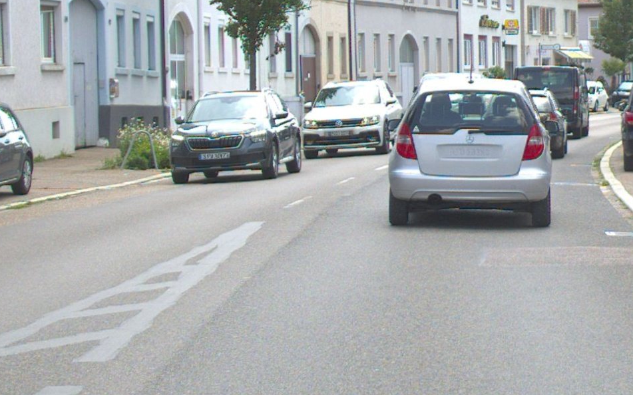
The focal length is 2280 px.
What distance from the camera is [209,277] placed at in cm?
1757

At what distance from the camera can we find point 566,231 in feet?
73.3

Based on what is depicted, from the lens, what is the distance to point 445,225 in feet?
76.6

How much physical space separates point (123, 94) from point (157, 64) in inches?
114

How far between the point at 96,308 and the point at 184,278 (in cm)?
210

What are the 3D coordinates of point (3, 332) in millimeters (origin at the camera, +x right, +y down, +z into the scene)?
(-1906, 820, 14075)

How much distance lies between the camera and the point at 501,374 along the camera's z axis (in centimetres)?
1158

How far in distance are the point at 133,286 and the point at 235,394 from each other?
6.32 meters

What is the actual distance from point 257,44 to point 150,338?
5605 cm

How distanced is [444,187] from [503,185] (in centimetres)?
62

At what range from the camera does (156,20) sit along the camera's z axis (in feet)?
182

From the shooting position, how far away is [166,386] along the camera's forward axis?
11.4 meters

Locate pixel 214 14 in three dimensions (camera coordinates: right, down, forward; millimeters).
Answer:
(-2776, -4983, 62439)

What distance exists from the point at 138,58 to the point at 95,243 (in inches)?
1242

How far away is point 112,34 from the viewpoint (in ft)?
171

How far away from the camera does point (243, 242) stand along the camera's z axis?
21360 millimetres

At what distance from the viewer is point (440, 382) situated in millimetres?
11361

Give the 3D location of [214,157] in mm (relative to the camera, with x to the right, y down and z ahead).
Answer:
(-1698, -656, 38264)
